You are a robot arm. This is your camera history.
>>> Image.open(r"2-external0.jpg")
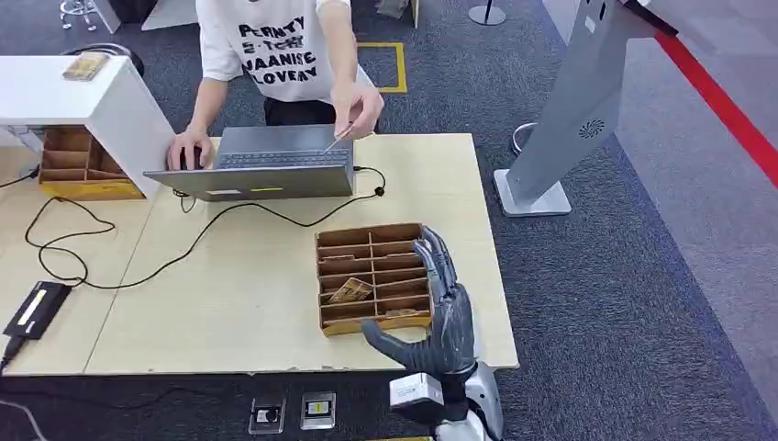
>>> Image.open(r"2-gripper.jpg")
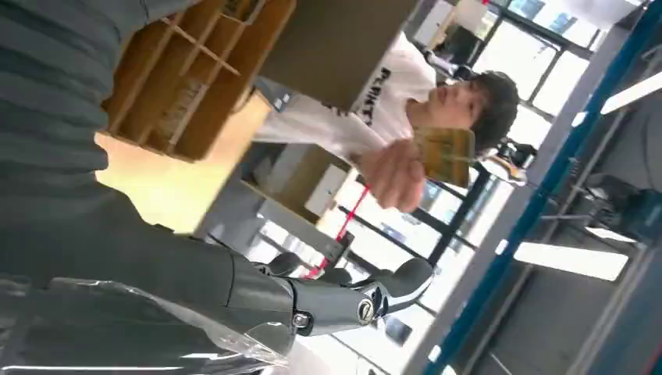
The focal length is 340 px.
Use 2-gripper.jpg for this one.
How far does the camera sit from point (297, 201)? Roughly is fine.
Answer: 2.7 meters
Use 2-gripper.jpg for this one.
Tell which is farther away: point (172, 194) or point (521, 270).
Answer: point (521, 270)
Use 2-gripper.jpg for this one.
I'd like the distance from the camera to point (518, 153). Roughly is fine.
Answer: 2.0 meters
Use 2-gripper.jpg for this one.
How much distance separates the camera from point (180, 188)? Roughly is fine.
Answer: 0.6 meters
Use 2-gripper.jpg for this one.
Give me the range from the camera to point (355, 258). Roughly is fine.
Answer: 5.0 meters
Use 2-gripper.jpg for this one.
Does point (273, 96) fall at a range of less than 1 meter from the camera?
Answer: yes
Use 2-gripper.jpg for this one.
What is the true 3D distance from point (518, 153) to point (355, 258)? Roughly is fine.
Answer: 3.3 meters
